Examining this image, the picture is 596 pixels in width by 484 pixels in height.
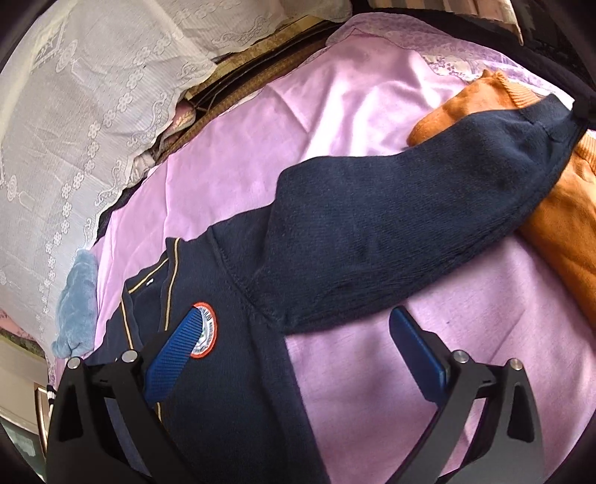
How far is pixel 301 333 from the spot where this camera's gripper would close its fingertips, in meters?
0.029

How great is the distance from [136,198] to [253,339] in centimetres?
48.1

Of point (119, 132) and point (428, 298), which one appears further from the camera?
point (119, 132)

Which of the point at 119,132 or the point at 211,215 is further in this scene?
the point at 119,132

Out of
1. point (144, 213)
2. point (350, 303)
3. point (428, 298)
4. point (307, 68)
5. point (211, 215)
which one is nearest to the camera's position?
point (428, 298)

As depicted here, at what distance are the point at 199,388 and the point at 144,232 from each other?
0.336m

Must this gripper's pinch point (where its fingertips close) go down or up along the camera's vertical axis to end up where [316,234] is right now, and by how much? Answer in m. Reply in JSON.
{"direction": "up", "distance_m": 0.042}

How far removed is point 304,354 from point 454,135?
19.8 cm

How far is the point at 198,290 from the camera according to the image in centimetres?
20.0

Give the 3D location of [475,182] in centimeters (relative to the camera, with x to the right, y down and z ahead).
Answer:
(12.3, -4.3, 11.7)

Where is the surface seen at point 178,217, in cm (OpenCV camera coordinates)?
(-18.3, -4.3, 32.5)

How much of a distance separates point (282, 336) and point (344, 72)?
357mm

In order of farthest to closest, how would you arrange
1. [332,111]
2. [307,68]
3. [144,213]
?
[144,213], [307,68], [332,111]

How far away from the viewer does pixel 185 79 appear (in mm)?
376

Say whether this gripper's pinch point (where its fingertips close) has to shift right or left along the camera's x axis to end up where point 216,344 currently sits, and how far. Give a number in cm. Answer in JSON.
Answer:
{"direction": "left", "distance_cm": 6.4}

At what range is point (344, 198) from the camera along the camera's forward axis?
6.17 inches

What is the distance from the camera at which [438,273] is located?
0.376ft

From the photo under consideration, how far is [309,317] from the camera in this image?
14.2 centimetres

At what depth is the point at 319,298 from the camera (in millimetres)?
143

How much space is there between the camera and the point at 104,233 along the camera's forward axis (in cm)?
53.4

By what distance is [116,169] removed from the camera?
1.556ft

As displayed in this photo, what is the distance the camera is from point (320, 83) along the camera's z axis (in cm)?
28.2

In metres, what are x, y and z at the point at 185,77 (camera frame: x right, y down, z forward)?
(-0.247, -0.379, 0.370)

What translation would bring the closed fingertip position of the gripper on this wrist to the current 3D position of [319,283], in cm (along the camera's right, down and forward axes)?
(1.6, -1.0, 1.5)

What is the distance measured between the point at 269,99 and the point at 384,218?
29.6 cm

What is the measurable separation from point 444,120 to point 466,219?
0.101m

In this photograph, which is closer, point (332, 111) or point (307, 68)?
point (332, 111)
